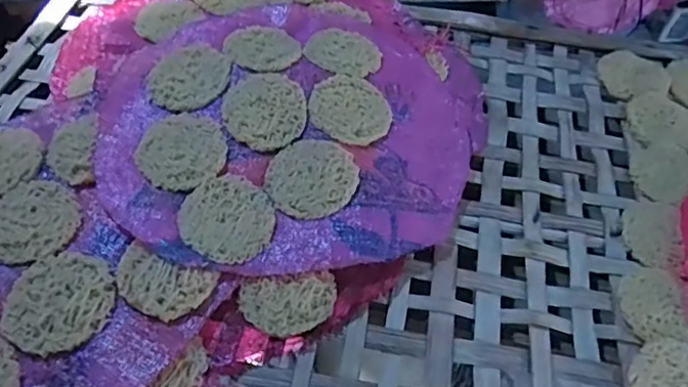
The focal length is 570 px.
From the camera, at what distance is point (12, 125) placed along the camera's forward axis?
0.568m

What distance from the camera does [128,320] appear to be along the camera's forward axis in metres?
0.434

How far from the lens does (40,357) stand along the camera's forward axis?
16.46 inches

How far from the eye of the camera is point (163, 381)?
0.412 m

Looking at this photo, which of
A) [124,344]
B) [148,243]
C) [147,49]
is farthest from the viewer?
[147,49]

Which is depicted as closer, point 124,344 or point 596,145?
point 124,344

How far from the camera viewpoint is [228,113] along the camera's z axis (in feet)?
1.745

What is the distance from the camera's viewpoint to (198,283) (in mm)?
451

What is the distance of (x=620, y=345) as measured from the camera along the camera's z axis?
46.1 centimetres

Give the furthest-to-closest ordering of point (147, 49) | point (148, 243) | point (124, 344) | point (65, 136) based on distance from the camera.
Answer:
point (147, 49) > point (65, 136) > point (148, 243) > point (124, 344)

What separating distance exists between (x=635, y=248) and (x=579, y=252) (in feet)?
0.165

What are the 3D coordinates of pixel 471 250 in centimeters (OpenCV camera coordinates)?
(11.5, 5.1, 51.1)

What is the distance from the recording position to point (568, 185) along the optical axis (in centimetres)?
56.1

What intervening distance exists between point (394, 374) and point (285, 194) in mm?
177

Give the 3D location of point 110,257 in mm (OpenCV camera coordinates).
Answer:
(-192, 52, 465)

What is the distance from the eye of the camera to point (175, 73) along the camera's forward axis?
554 millimetres

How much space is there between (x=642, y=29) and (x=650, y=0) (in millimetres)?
658

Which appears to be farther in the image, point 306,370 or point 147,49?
point 147,49

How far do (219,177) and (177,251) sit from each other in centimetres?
7.9

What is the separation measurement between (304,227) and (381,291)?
0.278 feet

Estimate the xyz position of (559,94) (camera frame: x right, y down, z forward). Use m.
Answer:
(0.244, -0.112, 0.643)

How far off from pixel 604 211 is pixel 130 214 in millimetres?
435

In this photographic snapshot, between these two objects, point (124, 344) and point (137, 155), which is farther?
point (137, 155)
